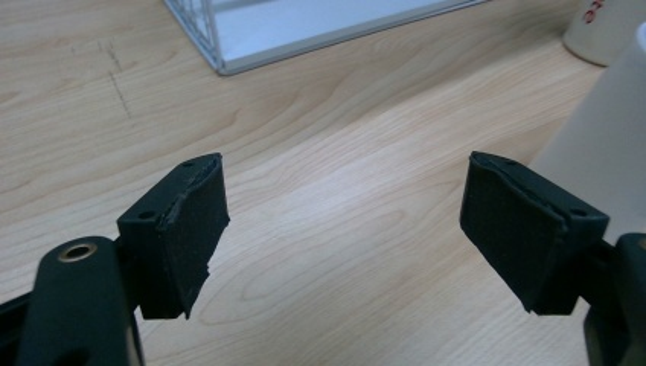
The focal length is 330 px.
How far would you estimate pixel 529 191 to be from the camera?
78 mm

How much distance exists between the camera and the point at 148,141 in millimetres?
221

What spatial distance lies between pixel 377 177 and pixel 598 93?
4.72 inches

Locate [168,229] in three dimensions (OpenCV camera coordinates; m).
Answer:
(-0.032, 0.010, 0.069)

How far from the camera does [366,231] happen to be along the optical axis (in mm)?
192

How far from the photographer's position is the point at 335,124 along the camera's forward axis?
0.244 meters

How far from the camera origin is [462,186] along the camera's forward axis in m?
0.217

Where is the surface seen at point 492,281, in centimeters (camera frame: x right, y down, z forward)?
(9.2, 5.3, 17.9)

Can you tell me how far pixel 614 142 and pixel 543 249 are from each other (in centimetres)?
12.0

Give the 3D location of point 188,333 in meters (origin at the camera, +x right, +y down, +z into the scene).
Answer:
(-0.063, 0.070, 0.153)

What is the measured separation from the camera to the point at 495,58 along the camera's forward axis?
0.317 metres

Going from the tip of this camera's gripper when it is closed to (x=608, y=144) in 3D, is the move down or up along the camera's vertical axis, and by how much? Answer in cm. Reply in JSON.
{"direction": "up", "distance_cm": 2.0}

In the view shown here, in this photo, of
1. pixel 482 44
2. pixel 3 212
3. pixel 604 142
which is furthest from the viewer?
pixel 482 44

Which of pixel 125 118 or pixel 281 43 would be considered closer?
pixel 125 118

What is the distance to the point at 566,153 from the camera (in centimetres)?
17.6

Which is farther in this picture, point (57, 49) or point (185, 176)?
point (57, 49)

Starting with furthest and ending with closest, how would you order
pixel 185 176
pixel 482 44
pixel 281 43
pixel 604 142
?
pixel 482 44
pixel 281 43
pixel 604 142
pixel 185 176

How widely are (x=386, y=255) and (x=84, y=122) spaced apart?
220 mm

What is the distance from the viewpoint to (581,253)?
7.0 centimetres

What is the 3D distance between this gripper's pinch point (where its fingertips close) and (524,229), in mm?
52

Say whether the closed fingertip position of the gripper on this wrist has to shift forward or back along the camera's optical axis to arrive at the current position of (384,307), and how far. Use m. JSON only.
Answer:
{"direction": "forward", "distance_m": 0.055}

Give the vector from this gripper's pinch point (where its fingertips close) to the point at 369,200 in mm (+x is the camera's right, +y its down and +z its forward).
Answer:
(19, 9, 94)

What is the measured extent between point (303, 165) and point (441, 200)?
9.1 centimetres

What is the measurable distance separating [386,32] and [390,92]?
3.79 inches

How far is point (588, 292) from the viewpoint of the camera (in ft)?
0.228

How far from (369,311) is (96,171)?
7.18 inches

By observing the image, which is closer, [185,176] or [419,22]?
[185,176]
